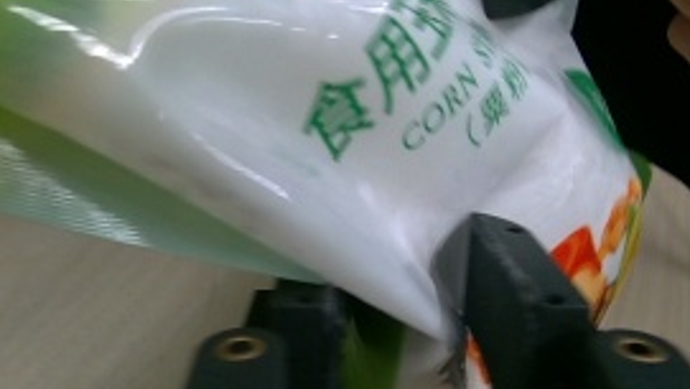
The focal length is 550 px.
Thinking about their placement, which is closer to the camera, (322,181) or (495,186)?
(322,181)

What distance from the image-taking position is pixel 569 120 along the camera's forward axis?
0.130 m

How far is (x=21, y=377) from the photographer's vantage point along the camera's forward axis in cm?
14.1

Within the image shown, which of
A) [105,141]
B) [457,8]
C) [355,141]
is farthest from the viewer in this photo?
[457,8]

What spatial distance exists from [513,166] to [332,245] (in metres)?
0.043

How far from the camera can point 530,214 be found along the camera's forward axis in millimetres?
109

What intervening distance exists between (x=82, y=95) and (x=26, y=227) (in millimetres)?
129

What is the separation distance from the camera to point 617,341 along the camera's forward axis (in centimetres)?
6.8

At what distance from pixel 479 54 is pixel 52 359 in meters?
0.132

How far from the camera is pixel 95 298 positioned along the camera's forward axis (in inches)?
6.38

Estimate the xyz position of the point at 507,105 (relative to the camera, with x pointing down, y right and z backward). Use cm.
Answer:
(-1.6, 2.9, -10.0)

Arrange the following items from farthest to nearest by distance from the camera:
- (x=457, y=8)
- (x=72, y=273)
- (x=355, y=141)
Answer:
1. (x=72, y=273)
2. (x=457, y=8)
3. (x=355, y=141)

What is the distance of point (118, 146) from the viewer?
66 mm

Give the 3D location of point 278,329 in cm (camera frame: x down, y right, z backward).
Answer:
(1.9, -0.9, -7.7)

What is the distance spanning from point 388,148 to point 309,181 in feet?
0.051

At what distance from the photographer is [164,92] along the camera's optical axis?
0.219 ft

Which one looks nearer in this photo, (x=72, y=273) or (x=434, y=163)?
(x=434, y=163)

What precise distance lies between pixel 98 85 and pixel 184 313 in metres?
0.118

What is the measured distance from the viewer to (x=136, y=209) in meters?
0.072

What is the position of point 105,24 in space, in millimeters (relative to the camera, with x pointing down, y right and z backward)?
(-19, -27, -64)

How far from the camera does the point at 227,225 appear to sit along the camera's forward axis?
2.97 inches

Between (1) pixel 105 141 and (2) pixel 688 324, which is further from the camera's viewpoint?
(2) pixel 688 324

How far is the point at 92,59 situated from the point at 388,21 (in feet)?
0.140
